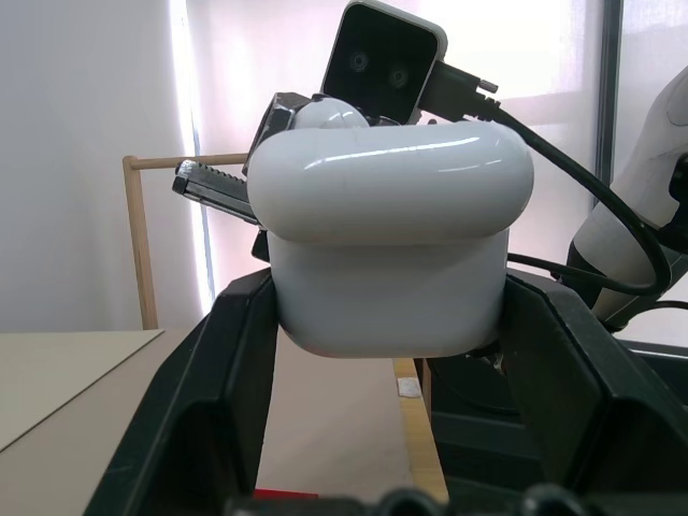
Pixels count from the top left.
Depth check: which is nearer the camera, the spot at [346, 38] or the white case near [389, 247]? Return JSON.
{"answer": "white case near [389, 247]"}
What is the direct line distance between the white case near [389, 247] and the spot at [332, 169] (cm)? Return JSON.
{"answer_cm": 2}
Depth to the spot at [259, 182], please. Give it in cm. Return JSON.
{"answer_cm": 8}
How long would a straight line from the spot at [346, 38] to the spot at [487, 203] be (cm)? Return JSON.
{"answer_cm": 13}
